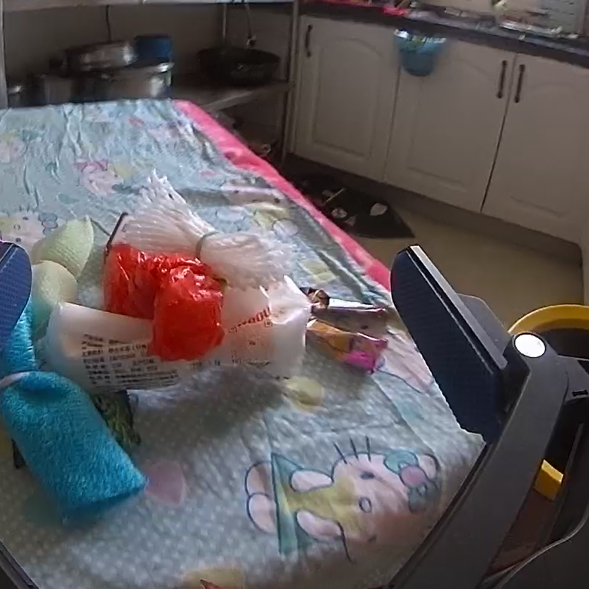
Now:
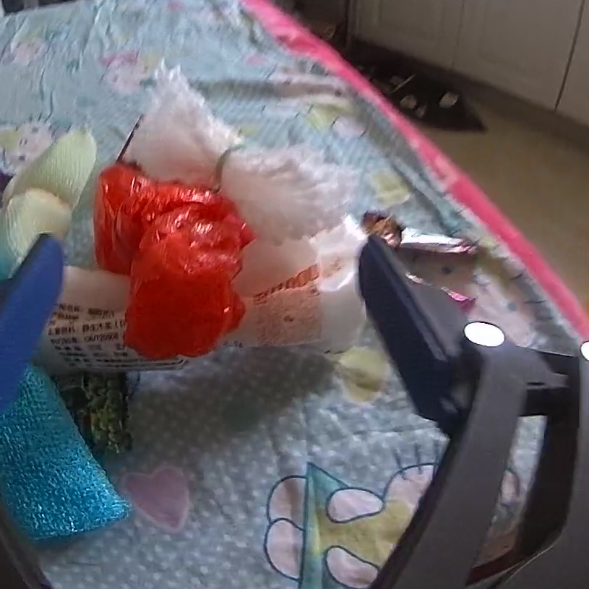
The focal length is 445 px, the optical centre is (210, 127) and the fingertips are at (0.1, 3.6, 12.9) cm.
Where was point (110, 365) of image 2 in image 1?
[124, 381]
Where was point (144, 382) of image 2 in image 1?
[142, 403]
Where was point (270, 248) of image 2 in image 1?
[239, 293]
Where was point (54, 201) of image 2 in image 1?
[66, 270]
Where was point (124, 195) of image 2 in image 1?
[136, 261]
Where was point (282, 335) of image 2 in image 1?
[247, 354]
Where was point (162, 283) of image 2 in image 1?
[179, 306]
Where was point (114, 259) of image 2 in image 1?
[129, 303]
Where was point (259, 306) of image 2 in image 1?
[232, 334]
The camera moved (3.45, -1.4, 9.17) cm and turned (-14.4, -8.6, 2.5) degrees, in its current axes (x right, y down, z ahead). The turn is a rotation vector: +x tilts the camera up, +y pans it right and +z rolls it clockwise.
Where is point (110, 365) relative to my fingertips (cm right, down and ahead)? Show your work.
Same point in image 1: (124, 381)
Lens distortion: too large to triangulate
Depth by eye ~ 16.5 cm
Right of the camera ~ -4.3 cm
Down from the camera ~ 10.1 cm
From the fingertips = (right, down, depth) - fingertips = (-4.3, 10.1, 16.5) - (0.1, 3.6, 12.9) = (-4.4, 6.5, 3.6) cm
Between the fingers? no
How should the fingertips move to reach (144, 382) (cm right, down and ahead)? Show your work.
Same point in image 1: (142, 403)
Lens distortion: too large to triangulate
Depth by eye ~ 19.1 cm
Right of the camera ~ -3.2 cm
Down from the camera ~ 12.6 cm
From the fingertips = (right, down, depth) - fingertips = (-3.2, 12.6, 19.1) - (0.1, 3.6, 12.9) = (-3.3, 9.0, 6.2) cm
Between the fingers? no
